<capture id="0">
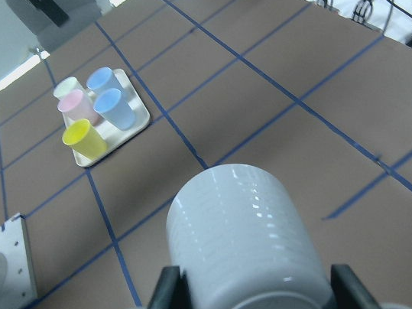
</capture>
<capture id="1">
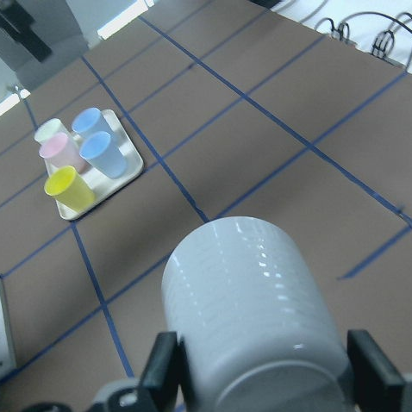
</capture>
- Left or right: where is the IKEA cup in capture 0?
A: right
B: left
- B: left
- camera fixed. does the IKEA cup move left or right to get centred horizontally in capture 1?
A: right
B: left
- A: right
